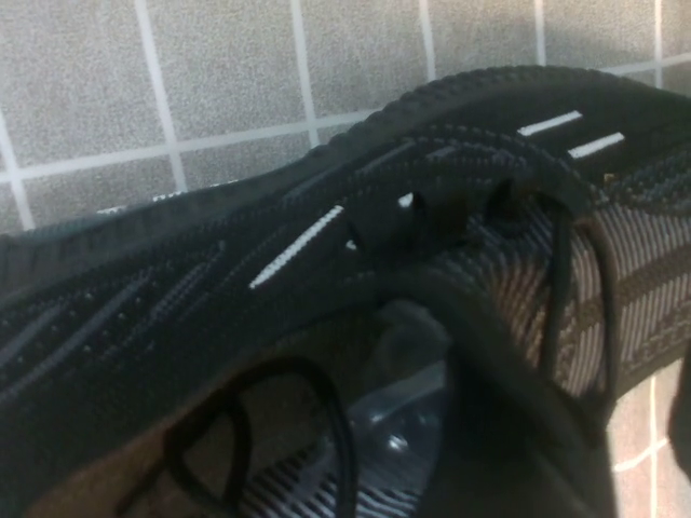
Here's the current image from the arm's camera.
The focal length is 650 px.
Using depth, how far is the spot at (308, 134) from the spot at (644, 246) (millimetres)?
92 mm
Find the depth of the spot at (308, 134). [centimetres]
18.3 cm
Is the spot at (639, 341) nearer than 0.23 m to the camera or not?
yes
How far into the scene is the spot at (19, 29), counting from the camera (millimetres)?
154 mm
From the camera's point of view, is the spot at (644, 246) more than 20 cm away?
no
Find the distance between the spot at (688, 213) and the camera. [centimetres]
16.9 cm
